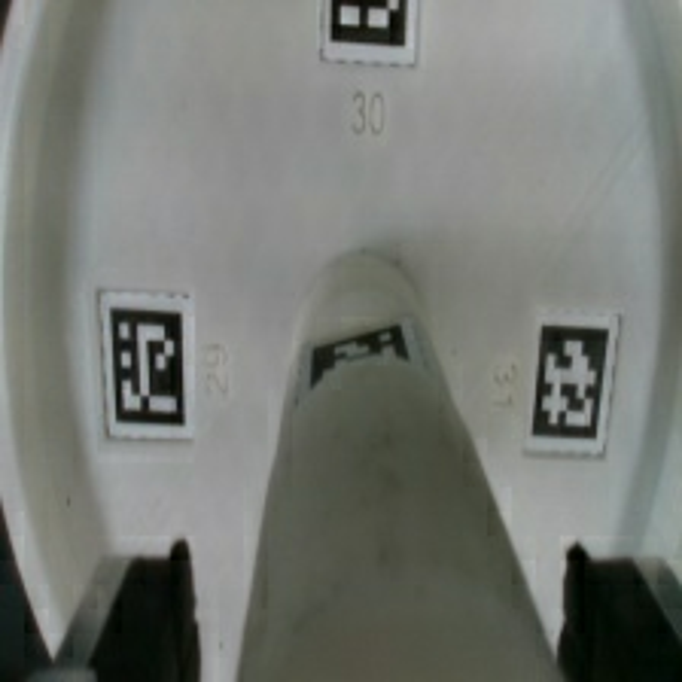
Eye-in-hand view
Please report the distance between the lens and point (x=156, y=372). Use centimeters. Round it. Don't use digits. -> Fourteen centimetres
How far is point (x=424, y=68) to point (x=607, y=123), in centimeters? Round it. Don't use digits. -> Five centimetres
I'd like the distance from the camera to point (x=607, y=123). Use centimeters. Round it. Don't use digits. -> Thirteen centimetres
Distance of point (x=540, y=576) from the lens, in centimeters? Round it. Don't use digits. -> Sixteen centimetres
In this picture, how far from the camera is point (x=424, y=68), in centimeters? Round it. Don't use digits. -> Thirteen centimetres
